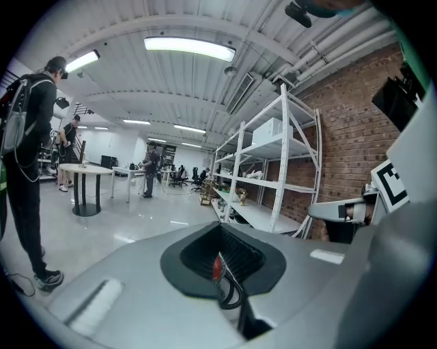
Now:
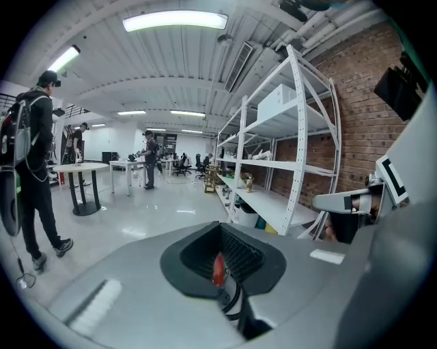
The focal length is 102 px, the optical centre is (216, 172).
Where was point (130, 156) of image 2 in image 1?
[131, 164]
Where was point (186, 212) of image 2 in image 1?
[180, 223]
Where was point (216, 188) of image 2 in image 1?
[212, 201]
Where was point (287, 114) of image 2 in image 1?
[276, 143]
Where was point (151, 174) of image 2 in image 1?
[151, 184]
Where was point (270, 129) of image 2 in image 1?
[263, 152]
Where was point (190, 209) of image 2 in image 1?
[184, 221]
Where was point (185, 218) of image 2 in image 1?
[182, 227]
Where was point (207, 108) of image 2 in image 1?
[208, 126]
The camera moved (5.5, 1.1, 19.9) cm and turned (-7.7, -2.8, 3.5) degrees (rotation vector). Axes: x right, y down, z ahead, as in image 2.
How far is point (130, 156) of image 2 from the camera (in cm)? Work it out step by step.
Match in image 1: (131, 164)
Lens distortion: too large to triangulate
Estimated depth ≈ 216.9 cm
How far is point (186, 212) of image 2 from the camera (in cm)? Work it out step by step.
Match in image 1: (180, 223)
Lens distortion: small
Without the rotation = (180, 223) rotated by (7.7, 2.8, -3.5) degrees = (190, 208)
Disparity in x = 190 - 186 = 4 px, too small to triangulate
Estimated depth ≈ 176.2 cm
